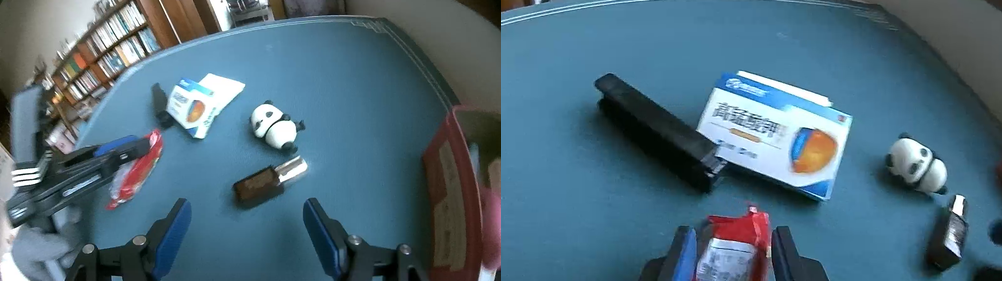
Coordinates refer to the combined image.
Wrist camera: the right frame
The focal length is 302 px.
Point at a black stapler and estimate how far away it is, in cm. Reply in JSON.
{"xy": [658, 137], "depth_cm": 16.2}
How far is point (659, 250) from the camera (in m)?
0.140
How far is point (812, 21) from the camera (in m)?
0.350
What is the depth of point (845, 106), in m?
0.240
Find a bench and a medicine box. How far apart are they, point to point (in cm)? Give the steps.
Bench: pixel (509, 131), depth ≈ 17.0 cm
Medicine box: pixel (774, 137), depth ≈ 16.7 cm
Offset across the image ≈ 18.2 cm
Depth offset = 17.0 - 16.7 = 0.3 cm
Straight-line distance = √(offset across the image² + depth offset²) = √(18.2² + 0.3²) = 18.2 cm
